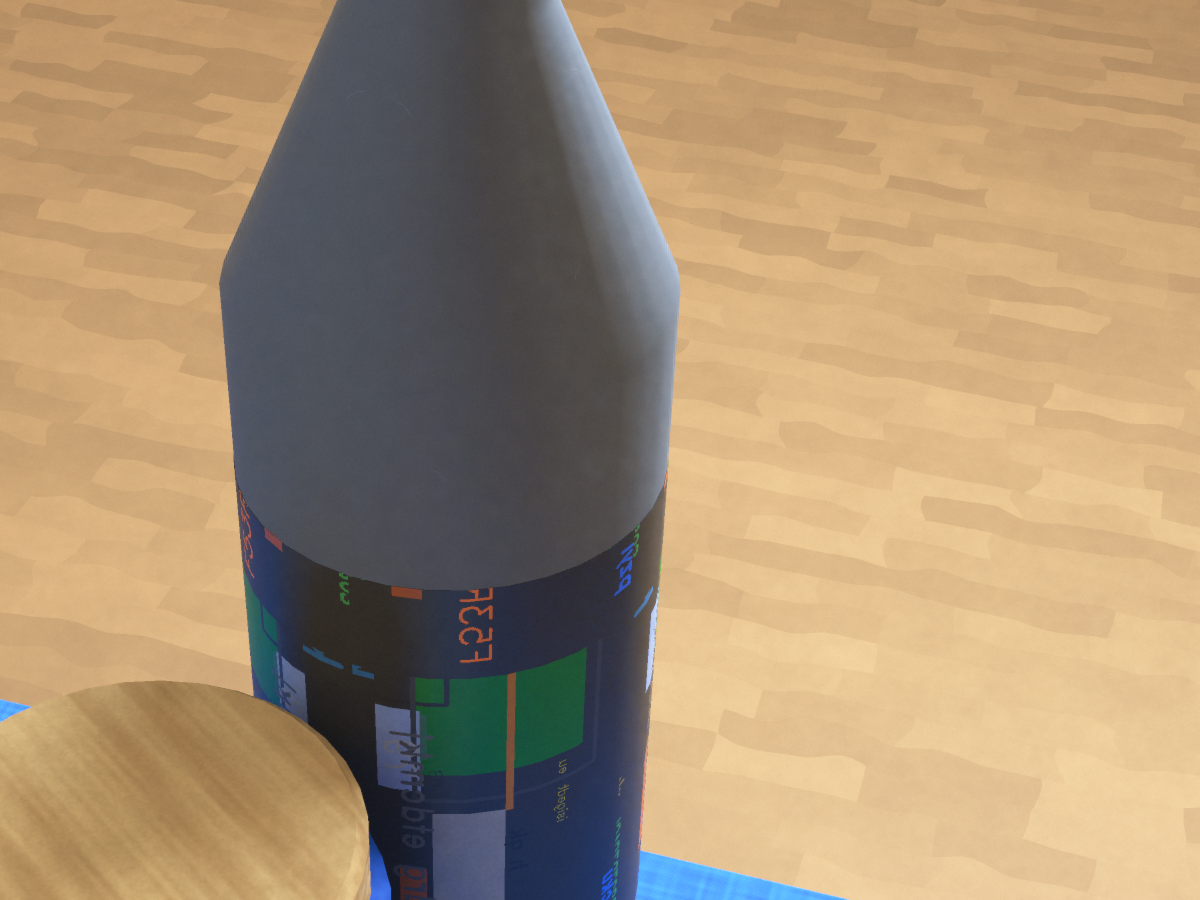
* **closer to camera (the point at (x=234, y=544) vs the point at (x=686, y=868)):** the point at (x=686, y=868)
* **measured depth of the point at (x=748, y=627):** 5.7ft
* **distance from camera to the point at (x=668, y=650):** 5.6ft
* **the point at (x=844, y=73) or the point at (x=593, y=445) in front:** the point at (x=593, y=445)
* **the point at (x=234, y=544) to the point at (x=593, y=445) straight line:** 4.9ft
* **camera depth of the point at (x=1159, y=39):** 8.7ft
* **dist the point at (x=686, y=868) to the point at (x=748, y=627):** 4.1ft
